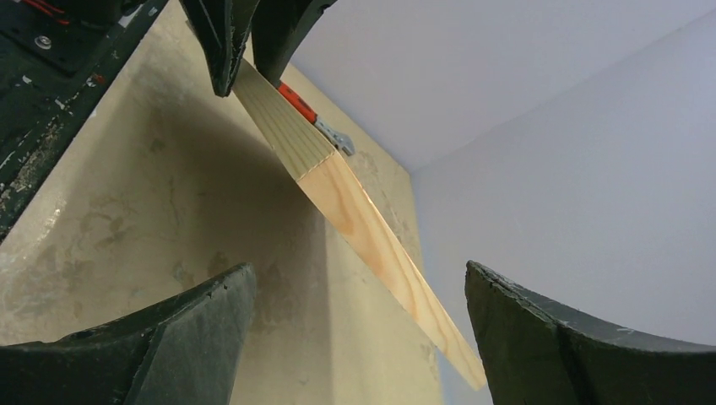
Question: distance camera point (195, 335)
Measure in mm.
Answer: It's roughly 92 mm from the lens.

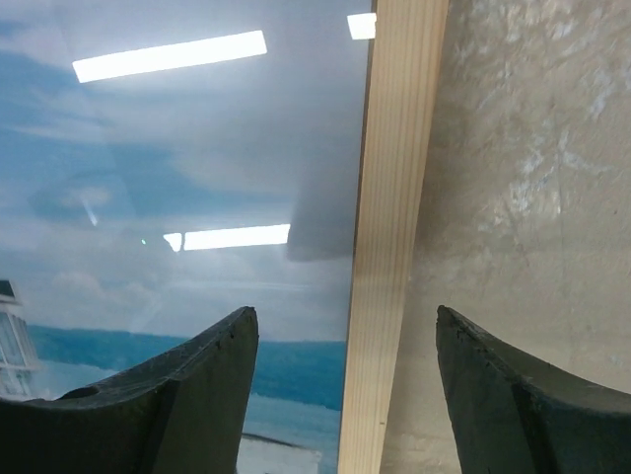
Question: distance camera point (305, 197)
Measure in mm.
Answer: It's roughly 168 mm from the lens.

